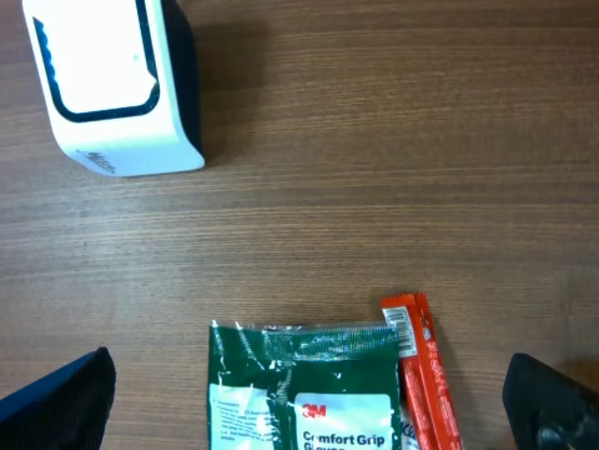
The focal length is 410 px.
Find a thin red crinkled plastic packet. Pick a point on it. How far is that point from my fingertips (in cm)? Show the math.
Where the fingertips would meet: pixel (308, 372), depth: about 9.5 cm
Thin red crinkled plastic packet: pixel (406, 308), depth: about 27.0 cm
Forward = object depth - fingertip depth = 27.0 - 9.5 = 17.5 cm
Right of the fingertips: about 6.5 cm
Down from the fingertips: about 2.1 cm
Straight-line distance = sqrt(forward^2 + right^2 + down^2) = sqrt(17.5^2 + 6.5^2 + 2.1^2) = 18.8 cm
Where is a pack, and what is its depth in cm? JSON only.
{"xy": [303, 380], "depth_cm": 26.0}
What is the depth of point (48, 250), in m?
0.322
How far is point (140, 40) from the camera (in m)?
0.240
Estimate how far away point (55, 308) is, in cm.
31.7
